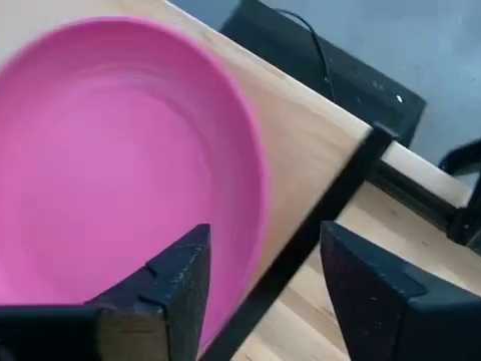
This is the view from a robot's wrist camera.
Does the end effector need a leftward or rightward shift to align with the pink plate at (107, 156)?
Left.
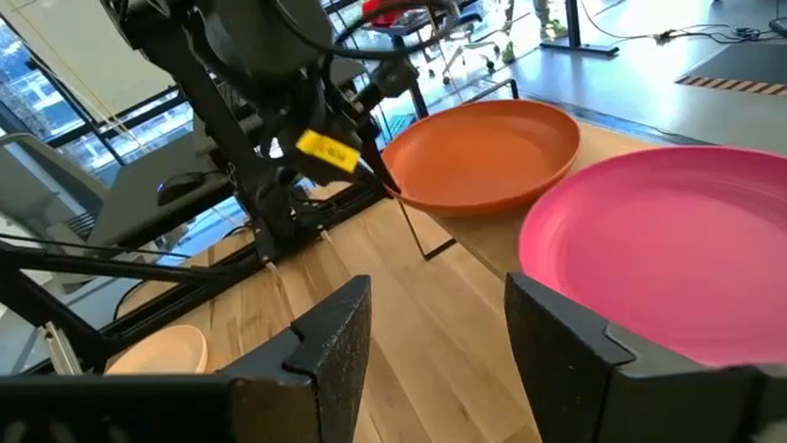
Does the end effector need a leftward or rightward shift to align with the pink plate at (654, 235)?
Right.
